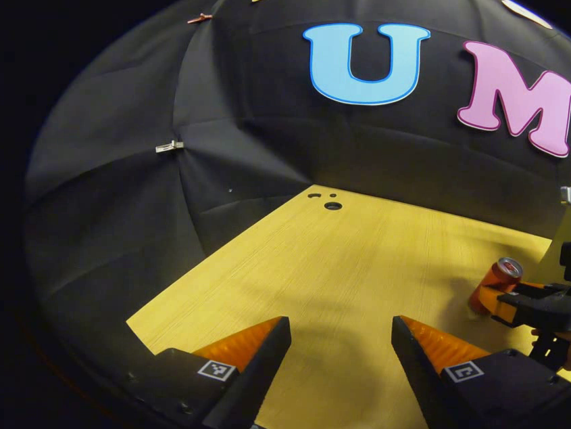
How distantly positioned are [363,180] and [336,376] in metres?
0.576

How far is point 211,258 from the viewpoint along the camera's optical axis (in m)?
0.446

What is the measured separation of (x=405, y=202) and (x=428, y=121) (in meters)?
0.295

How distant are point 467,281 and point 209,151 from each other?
84.5 centimetres

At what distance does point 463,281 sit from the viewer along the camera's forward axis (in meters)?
0.307

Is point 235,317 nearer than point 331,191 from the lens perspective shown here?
Yes

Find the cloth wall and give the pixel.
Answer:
(109, 199)

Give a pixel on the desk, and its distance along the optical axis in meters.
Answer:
(339,266), 0.400 meters

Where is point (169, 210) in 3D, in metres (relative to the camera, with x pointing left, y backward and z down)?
(0.410, -0.678, -0.022)

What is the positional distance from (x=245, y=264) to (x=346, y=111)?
0.492 meters

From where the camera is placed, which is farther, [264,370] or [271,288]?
[271,288]

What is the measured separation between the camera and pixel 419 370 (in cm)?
6.6

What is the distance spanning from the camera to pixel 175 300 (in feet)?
1.102

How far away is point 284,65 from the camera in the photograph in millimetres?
502

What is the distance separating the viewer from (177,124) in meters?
0.600

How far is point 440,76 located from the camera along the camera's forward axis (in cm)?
31.8

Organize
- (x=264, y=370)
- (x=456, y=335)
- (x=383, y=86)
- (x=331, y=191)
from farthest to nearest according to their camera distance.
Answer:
(x=331, y=191) → (x=383, y=86) → (x=456, y=335) → (x=264, y=370)

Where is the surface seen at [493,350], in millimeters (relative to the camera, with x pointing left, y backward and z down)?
(-304, -147, 248)

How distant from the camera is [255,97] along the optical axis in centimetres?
60.4
